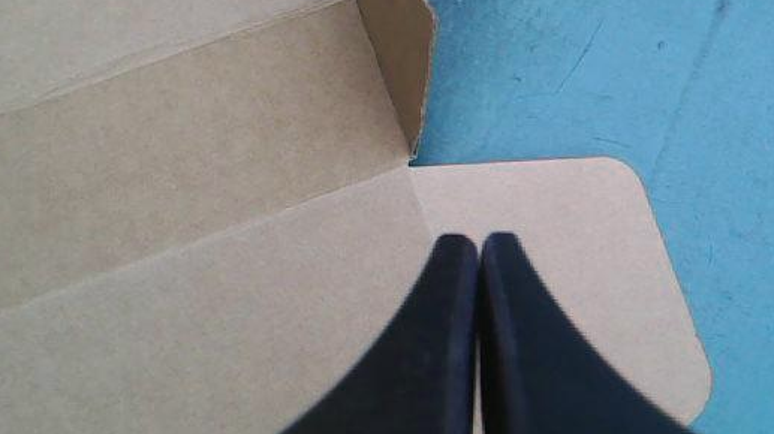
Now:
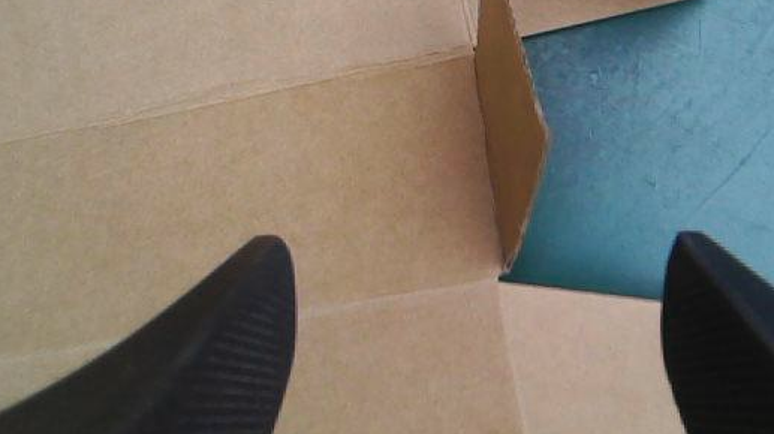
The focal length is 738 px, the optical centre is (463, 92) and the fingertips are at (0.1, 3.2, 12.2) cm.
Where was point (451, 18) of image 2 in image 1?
out of view
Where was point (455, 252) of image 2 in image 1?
[368, 152]
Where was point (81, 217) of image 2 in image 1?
[8, 193]
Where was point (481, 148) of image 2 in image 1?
[375, 69]
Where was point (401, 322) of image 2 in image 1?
[332, 216]
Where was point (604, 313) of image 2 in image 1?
[497, 176]
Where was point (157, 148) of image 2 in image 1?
[72, 121]
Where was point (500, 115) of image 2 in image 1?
[388, 29]
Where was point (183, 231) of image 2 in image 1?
[114, 185]
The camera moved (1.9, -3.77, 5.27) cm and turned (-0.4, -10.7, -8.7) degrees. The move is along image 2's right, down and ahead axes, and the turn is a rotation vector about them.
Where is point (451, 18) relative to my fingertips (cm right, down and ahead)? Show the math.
Match in image 1: out of view, so can't triangulate
Depth by eye ~ 32.7 cm
Right of the camera = (x - centre x) * depth / focal length = (451 - 463) * 32.7 / 738 = -0.5 cm
Down from the camera = (y - centre y) * depth / focal length = (18 - 92) * 32.7 / 738 = -3.3 cm
From the fingertips = (right, down, depth) - fingertips = (-0.5, -3.3, 32.7) - (0.1, 3.2, 12.2) = (-0.6, -6.5, 20.5) cm
Between the fingers? no
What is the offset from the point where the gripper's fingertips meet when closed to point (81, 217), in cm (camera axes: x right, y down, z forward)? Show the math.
Match in image 1: (8, 193)
Lens distortion: small
Corrected for the turn = (8, 193) rotated by (0.4, 10.7, 8.7) degrees = (172, 125)
Disparity in y = 125 - 217 = -92 px
Pixels from centre = 125 - 92 = 33 px
Depth = (focal length * move down - pixels from centre * move ahead) / disparity = (738 * (-3.77) - 33 * 5.27) / (-92) = (-2782.26 - 173.91) / (-92) = -2956.17 / (-92) = 32.1 cm
Right of the camera ~ -16.4 cm
Down from the camera ~ 5.4 cm
From the fingertips = (right, down, depth) - fingertips = (-16.4, 5.4, 32.1) - (0.1, 3.2, 12.2) = (-16.5, 2.2, 19.9) cm
Between the fingers? no
